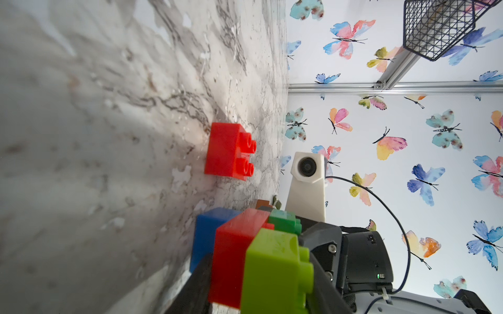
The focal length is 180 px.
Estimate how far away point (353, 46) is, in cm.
56.2
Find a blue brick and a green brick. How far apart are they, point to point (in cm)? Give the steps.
Blue brick: at (215, 217), depth ≈ 10.4 cm
Green brick: at (278, 278), depth ≈ 6.0 cm
Difference in the image plane ≈ 3.2 cm
Depth difference = 10.4 - 6.0 = 4.4 cm
Distance = √(difference in the image plane² + depth difference²) = √(3.2² + 4.4²) = 5.4 cm
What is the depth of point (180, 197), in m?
0.088
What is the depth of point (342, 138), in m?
0.736
